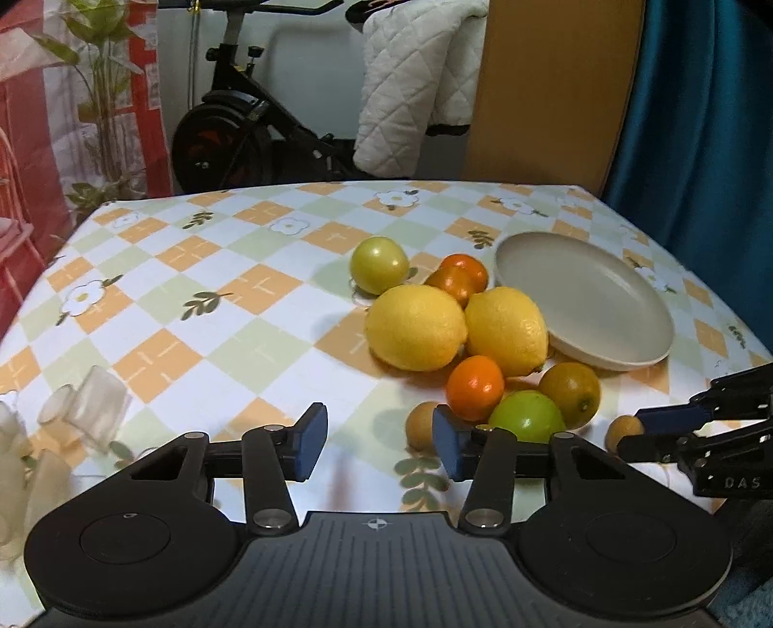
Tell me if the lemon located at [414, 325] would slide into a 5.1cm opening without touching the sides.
No.
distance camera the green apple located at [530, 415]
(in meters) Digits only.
0.175
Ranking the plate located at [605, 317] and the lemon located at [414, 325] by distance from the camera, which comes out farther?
plate
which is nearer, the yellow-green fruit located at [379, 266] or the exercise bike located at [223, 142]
yellow-green fruit
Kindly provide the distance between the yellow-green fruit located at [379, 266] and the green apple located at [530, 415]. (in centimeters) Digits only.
16.0
